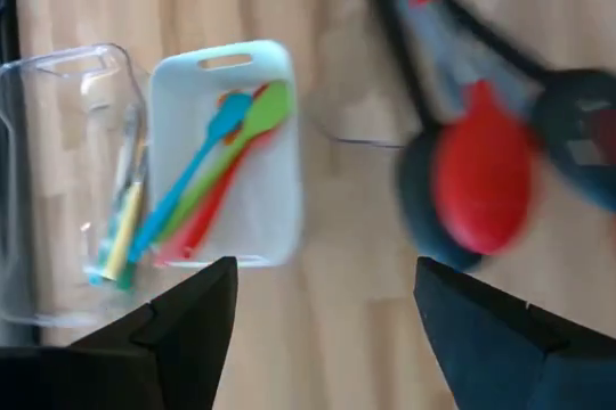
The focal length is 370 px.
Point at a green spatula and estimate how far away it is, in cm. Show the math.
Pixel: (270, 109)
Edge pixels: (161, 230), (289, 88)
Size in pixels = √((289 - 161)² + (230 - 88)²) = 191 px
Actual size ≈ 18.5 cm
Depth = focal length × actual size / size in pixels = 370 × 18.5 / 191 = 35.8 cm
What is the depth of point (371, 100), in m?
0.372
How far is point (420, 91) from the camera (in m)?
0.357
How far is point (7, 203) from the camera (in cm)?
46.7
